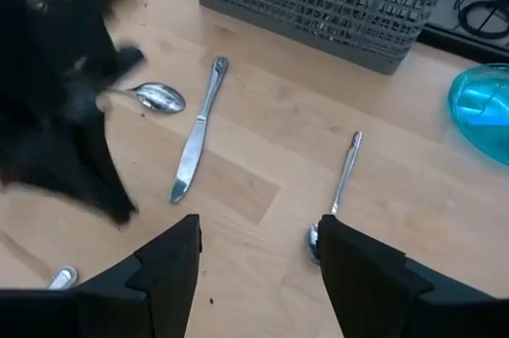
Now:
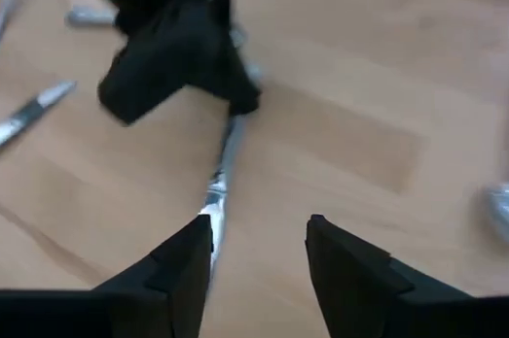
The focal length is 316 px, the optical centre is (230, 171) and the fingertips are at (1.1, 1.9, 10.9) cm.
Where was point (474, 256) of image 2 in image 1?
[295, 269]
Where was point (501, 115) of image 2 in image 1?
[331, 177]
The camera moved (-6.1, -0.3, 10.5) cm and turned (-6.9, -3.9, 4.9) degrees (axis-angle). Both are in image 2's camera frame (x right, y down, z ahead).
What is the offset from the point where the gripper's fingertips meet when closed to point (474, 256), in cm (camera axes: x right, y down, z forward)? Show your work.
In image 1: (295, 269)
Lens distortion: small
With the camera's turn undone = (295, 269) rotated by (6.9, 3.9, -4.9) degrees = (322, 223)
Shift in x = 322 − 474 = -152 px
Pixels from centre = 322 − 230 = 92 px
Depth = (focal length × move right − pixels from centre × move ahead) / shift = (316 × (-6.1) − 92 × 10.5) / (-152) = (-1927.6 − 966) / (-152) = -2893.6 / (-152) = 19.0 cm
Right of the camera ≈ 14.9 cm
Down from the camera ≈ 5.3 cm
From the fingertips = (right, down, depth) − fingertips = (14.9, 5.3, 19.0) − (1.1, 1.9, 10.9) = (13.8, 3.4, 8.1) cm
Between the fingers? no
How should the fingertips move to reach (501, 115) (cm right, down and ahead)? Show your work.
In image 1: (331, 177)
Lens distortion: small
With the camera's turn undone = (331, 177) rotated by (6.9, 3.9, -4.9) degrees = (355, 129)
Shift in x = 355 − 501 = -146 px
Pixels from centre = 355 − 230 = 125 px
Depth = (focal length × move right − pixels from centre × move ahead) / shift = (316 × (-6.1) − 125 × 10.5) / (-146) = (-1927.6 − 1312.5) / (-146) = -3240.1 / (-146) = 22.2 cm
Right of the camera ≈ 19.4 cm
Down from the camera ≈ -4.0 cm
From the fingertips = (right, down, depth) − fingertips = (19.4, -4.0, 22.2) − (1.1, 1.9, 10.9) = (18.3, -5.9, 11.3) cm
Between the fingers? no
